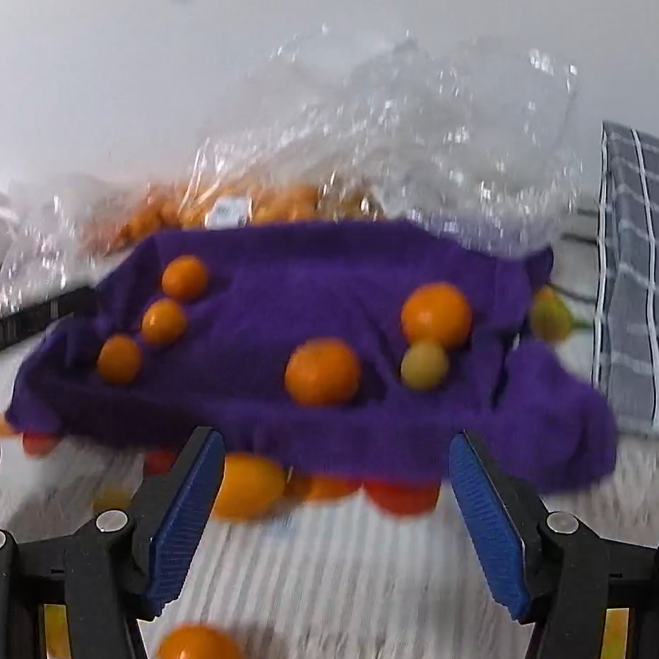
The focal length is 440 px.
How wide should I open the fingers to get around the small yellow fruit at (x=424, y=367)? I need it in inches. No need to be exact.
1 in

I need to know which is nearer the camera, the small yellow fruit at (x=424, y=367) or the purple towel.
the small yellow fruit

